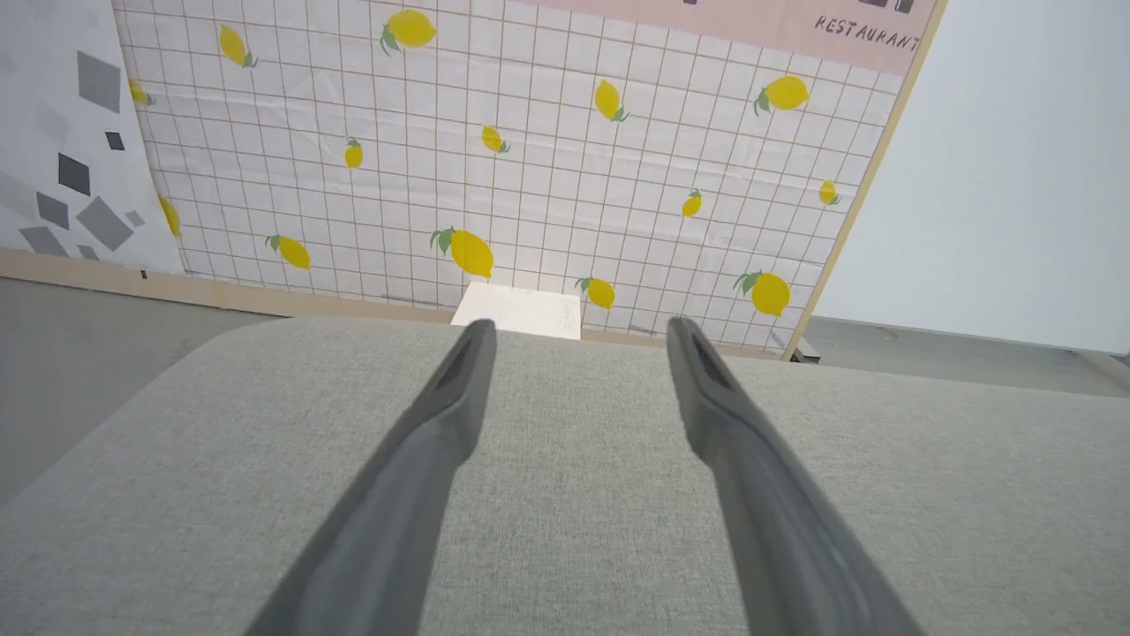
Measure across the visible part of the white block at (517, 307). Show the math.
Physical size ≈ 22.4 cm
Edges: (461, 300), (581, 315)
Size in pixels = √((581 - 461)² + (315 - 300)²) = 121 px
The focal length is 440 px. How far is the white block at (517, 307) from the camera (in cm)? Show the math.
Depth = focal length · physical size / size in pixels = 440 · 22.4 / 121 = 81.5 cm
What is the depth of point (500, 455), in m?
0.233
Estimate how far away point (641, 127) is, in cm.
72.2
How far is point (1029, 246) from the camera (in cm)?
100.6
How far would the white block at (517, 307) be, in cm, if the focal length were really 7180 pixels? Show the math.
Depth = focal length · physical size / size in pixels = 7180 · 22.4 / 121 = 1329.2 cm
